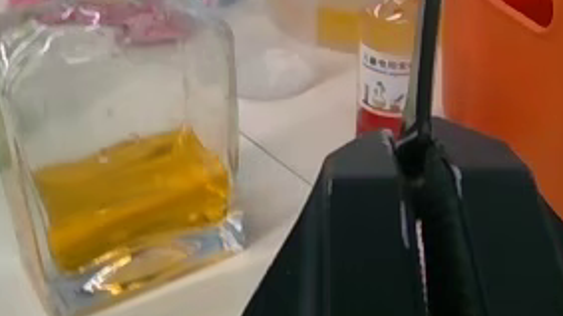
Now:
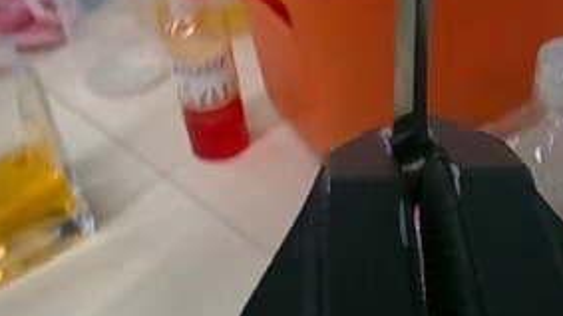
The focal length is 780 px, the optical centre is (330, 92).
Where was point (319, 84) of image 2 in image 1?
[562, 98]
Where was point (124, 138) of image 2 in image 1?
[267, 146]
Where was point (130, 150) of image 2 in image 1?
[275, 159]
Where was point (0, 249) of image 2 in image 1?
[129, 253]
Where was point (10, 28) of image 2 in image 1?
hidden
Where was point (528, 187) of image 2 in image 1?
on the gripper
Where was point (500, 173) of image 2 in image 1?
on the gripper
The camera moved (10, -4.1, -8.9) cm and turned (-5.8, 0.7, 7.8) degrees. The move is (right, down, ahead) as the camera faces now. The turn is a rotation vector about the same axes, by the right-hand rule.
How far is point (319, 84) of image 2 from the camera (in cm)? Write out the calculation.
Same point in image 1: (562, 98)
Lens distortion: small
Corrected for the turn = (562, 98) rotated by (5.8, -0.7, -7.8) degrees = (546, -12)
Parallax in x = 546 − 319 = 227 px
Pixels from centre = 546 − 330 = 216 px
Depth = (focal length × move right − pixels from centre × move ahead) / parallax = (780 × 10 − 216 × (-8.9)) / 227 = (7800 − (-1922.4)) / 227 = 9722.4 / 227 = 42.8 cm
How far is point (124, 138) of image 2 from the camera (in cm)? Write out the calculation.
Same point in image 1: (267, 146)
Lens distortion: small
Corrected for the turn = (267, 146) rotated by (5.8, -0.7, -7.8) degrees = (260, 76)
Parallax in x = 260 − 124 = 136 px
Pixels from centre = 260 − 330 = -70 px
Depth = (focal length × move right − pixels from centre × move ahead) / parallax = (780 × 10 − (-70) × (-8.9)) / 136 = (7800 − 623) / 136 = 7177 / 136 = 52.8 cm
